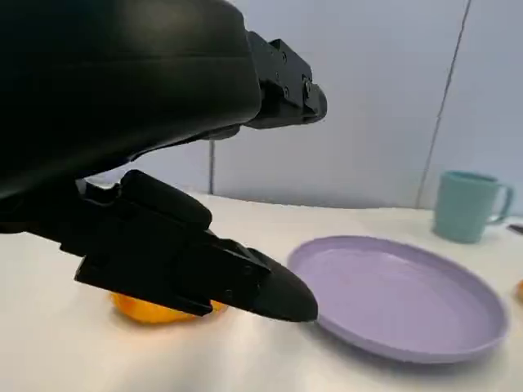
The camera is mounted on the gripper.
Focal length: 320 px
Find the distance between the plate and the camera.

~12.7 inches

Measure the width of the mug from the image.

~4.0 inches

